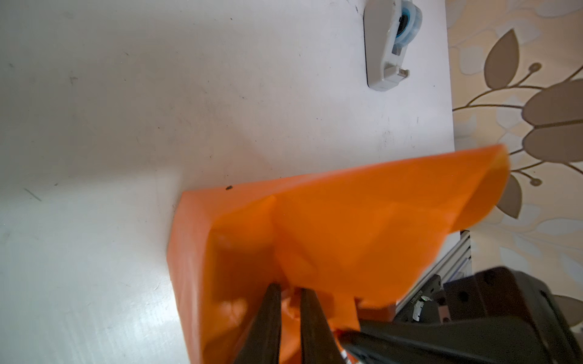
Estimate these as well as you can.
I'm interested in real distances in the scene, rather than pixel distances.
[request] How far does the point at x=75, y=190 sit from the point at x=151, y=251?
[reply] 7.0 centimeters
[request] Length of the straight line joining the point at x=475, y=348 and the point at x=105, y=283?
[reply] 24.2 centimeters
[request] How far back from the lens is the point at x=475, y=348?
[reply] 8.8 centimeters
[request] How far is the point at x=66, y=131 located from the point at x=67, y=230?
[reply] 6.9 centimeters
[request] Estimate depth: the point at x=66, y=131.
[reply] 14.8 centimeters
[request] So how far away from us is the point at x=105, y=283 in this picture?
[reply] 16.2 centimeters
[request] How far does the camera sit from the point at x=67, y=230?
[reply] 15.0 centimeters
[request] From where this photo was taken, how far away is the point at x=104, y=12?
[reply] 15.8 centimeters
